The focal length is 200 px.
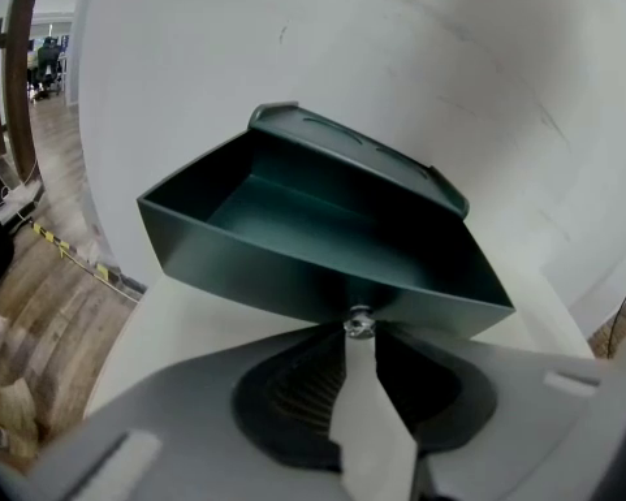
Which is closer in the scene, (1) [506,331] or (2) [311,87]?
(2) [311,87]

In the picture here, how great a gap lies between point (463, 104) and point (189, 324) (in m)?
0.463

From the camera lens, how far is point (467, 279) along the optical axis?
15.4 centimetres

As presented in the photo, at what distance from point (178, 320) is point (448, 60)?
0.475 metres

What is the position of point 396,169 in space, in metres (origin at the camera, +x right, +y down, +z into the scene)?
(0.090, -0.089, 0.190)

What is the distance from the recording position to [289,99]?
0.765 feet

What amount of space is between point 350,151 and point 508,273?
1.459 ft

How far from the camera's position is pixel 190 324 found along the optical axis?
20.8 centimetres

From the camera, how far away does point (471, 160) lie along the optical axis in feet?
0.780

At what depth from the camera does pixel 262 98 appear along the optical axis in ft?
0.773

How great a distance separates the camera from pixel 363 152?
0.619ft

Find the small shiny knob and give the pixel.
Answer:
(358, 322)

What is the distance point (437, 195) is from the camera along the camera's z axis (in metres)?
0.177

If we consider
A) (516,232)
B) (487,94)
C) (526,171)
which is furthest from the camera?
(516,232)

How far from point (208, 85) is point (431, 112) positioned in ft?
1.097

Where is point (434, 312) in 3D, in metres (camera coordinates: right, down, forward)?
(0.075, 0.042, 0.108)

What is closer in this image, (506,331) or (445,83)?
(445,83)

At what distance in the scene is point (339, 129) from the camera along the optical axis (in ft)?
0.771
